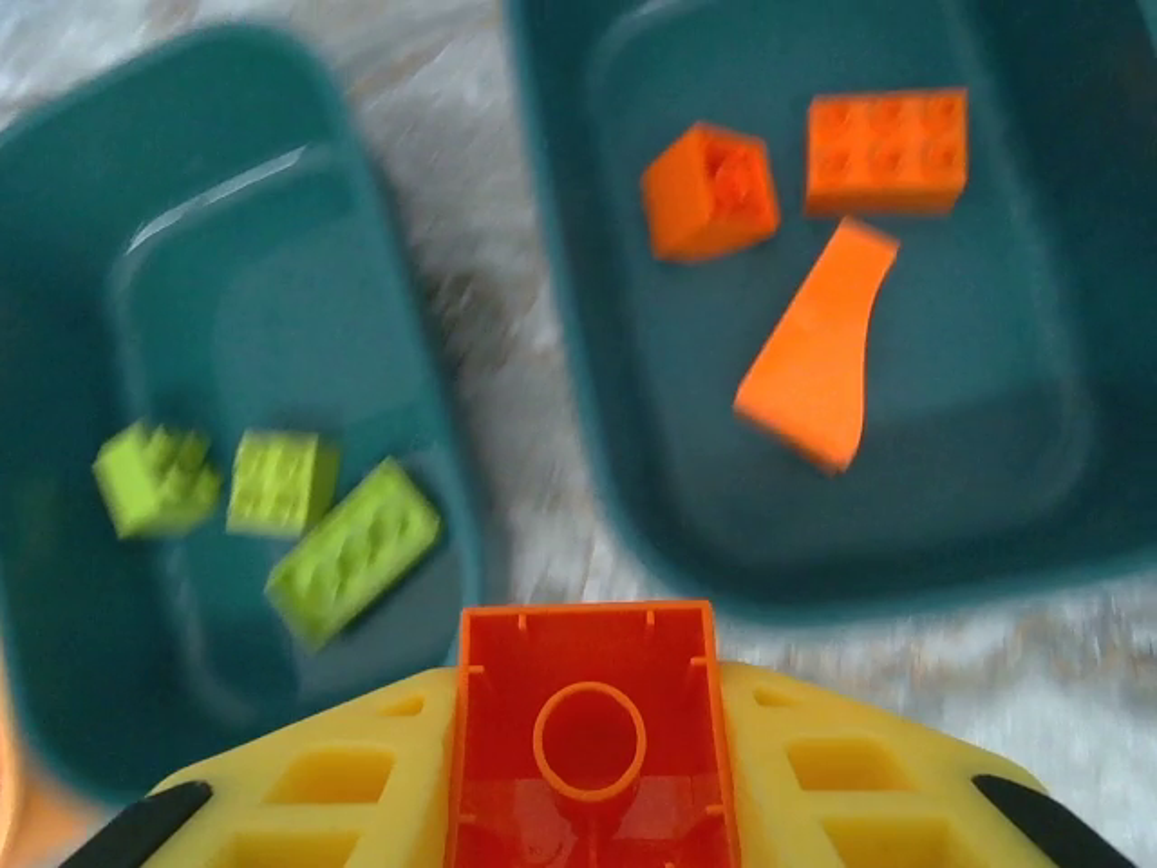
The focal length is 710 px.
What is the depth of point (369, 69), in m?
0.299
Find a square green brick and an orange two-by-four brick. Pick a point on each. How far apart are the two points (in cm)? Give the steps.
Square green brick: pixel (158, 483), depth ~ 25.7 cm
Orange two-by-four brick: pixel (886, 152), depth ~ 22.5 cm
Gap in the image plane ~ 27.6 cm
Depth gap = 25.7 - 22.5 = 3.2 cm
Straight-line distance = sqrt(gap in the image plane**2 + depth gap**2) = sqrt(27.6**2 + 3.2**2) = 27.8 cm
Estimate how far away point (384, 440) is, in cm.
27.2
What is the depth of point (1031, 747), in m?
0.216
